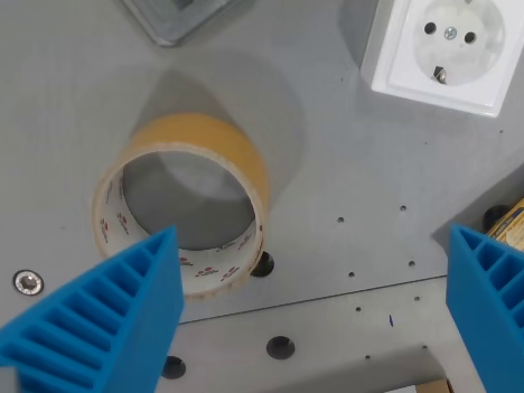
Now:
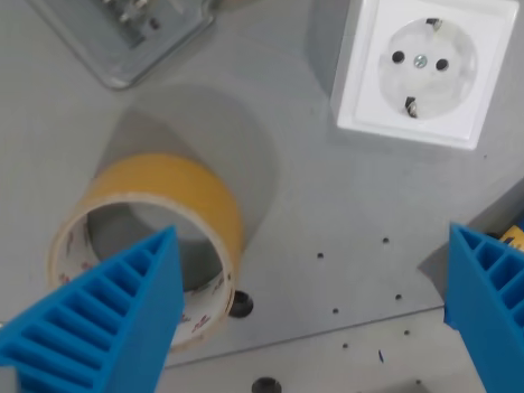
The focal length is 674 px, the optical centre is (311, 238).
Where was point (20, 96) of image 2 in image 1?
[69, 51]
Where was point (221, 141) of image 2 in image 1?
[255, 104]
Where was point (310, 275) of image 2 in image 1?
[330, 239]
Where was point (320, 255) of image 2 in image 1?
[340, 219]
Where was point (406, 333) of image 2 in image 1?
[417, 299]
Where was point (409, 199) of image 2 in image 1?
[427, 169]
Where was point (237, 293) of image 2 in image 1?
[260, 253]
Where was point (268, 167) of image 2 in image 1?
[297, 131]
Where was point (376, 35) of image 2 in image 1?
[413, 4]
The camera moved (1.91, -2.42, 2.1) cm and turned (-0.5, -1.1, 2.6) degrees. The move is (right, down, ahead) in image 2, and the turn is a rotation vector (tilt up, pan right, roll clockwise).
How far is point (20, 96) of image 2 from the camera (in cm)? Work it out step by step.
In image 1: (69, 51)
Lens distortion: small
Corrected for the turn = (69, 51) rotated by (0.5, 1.1, -2.6) degrees = (75, 57)
Disparity in x = 75 − 20 = 55 px
Pixels from centre = 75 − 311 = -236 px
Depth = (focal length × move right − pixels from centre × move ahead) / disparity = (674 × 1.91 − (-236) × 2.1) / 55 = (1287.34 − (-495.6)) / 55 = 1782.94 / 55 = 32.4 cm
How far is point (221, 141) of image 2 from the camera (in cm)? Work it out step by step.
In image 1: (255, 104)
Lens distortion: small
Corrected for the turn = (255, 104) rotated by (0.5, 1.1, -2.6) degrees = (262, 100)
Disparity in x = 262 − 221 = 41 px
Pixels from centre = 262 − 311 = -49 px
Depth = (focal length × move right − pixels from centre × move ahead) / disparity = (674 × 1.91 − (-49) × 2.1) / 41 = (1287.34 − (-102.9)) / 41 = 1390.24 / 41 = 33.9 cm
